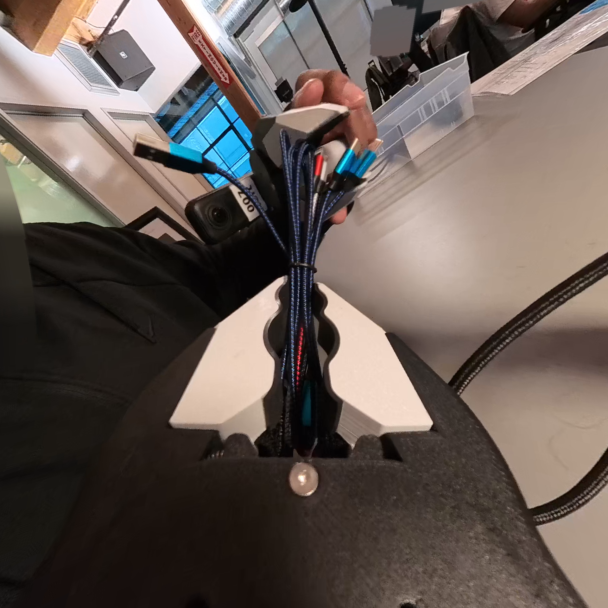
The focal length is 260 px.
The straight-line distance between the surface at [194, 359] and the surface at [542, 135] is 0.48 m.
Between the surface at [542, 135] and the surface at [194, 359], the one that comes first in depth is the surface at [194, 359].
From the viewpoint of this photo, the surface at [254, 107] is 2.51 m away.
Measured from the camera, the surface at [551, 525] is 0.12 m away.
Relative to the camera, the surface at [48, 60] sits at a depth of 2.41 m.
